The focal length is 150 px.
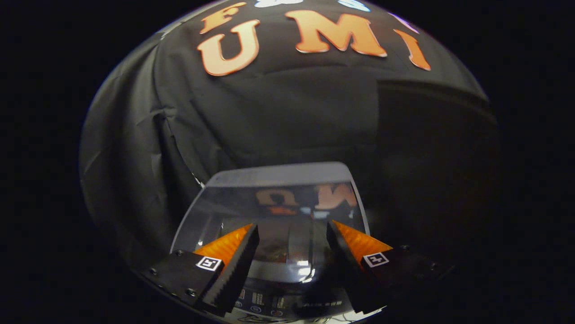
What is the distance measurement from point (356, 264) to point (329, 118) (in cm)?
57.0

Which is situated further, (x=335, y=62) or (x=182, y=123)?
(x=182, y=123)

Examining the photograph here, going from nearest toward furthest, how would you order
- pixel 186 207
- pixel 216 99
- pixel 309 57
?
pixel 309 57 → pixel 216 99 → pixel 186 207

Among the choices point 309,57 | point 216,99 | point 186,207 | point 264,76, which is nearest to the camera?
point 309,57

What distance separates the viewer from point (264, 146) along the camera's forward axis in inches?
26.07

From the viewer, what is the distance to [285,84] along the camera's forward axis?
47.9 centimetres

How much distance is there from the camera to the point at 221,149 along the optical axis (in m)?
0.711

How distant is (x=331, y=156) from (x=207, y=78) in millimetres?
735

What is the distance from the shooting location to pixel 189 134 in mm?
599

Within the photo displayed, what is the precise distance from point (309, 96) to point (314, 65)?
152mm

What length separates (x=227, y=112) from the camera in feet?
1.895

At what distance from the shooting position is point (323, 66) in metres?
0.412

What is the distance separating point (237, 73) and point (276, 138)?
38.9 centimetres

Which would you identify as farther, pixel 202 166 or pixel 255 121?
pixel 202 166

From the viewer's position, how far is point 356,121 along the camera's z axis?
1.745 feet

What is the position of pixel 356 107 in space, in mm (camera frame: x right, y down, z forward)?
(262, -263, 496)

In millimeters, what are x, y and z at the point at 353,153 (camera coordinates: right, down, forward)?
(285, -58, 628)

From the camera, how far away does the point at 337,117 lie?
534 mm

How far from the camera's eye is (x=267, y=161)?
2.339ft

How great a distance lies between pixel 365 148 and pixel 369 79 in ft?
1.163

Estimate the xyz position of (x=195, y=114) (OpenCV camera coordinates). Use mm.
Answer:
(-497, -294, 583)

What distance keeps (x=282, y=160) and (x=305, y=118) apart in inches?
10.30

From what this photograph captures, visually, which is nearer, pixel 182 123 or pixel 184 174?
pixel 182 123
